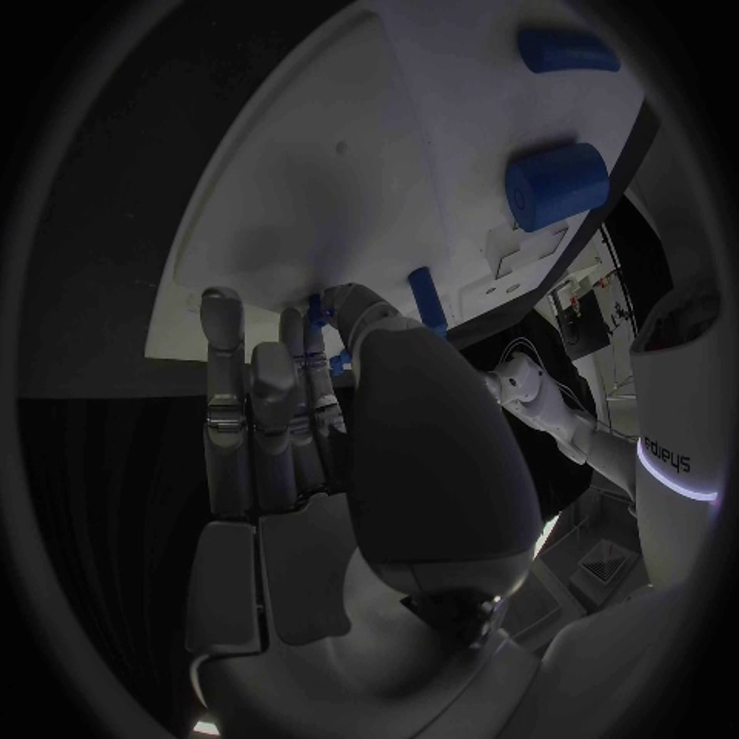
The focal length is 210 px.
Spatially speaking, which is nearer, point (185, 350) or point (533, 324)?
point (185, 350)

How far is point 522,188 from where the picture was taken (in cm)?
6.8

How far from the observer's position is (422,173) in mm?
62

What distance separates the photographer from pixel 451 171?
76 millimetres

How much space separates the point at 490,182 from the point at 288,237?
107 mm

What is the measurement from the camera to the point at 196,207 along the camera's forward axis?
42 mm

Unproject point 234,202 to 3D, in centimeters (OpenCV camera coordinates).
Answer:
(-3.9, -4.0, 4.7)

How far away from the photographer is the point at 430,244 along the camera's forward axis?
0.105 meters

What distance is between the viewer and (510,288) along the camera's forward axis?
229mm

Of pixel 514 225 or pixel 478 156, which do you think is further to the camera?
pixel 514 225

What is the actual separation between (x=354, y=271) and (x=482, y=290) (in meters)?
0.180

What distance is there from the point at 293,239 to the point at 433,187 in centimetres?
5.9

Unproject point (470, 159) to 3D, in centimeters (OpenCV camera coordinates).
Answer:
(4.9, -7.8, 7.0)

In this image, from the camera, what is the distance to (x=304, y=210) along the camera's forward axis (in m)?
0.062

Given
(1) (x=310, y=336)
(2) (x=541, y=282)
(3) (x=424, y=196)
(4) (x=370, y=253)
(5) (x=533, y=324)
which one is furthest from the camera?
(5) (x=533, y=324)

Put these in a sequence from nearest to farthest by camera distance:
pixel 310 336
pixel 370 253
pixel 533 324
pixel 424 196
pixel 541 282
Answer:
pixel 424 196 < pixel 370 253 < pixel 310 336 < pixel 541 282 < pixel 533 324

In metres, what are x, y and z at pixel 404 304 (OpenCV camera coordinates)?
(0.034, -0.045, 0.175)

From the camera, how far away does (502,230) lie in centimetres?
11.8

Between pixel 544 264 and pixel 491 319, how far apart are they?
0.207 metres

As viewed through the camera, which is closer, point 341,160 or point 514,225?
point 341,160

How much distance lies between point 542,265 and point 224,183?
334 mm

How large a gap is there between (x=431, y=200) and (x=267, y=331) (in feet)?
0.448

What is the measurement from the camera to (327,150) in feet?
0.150
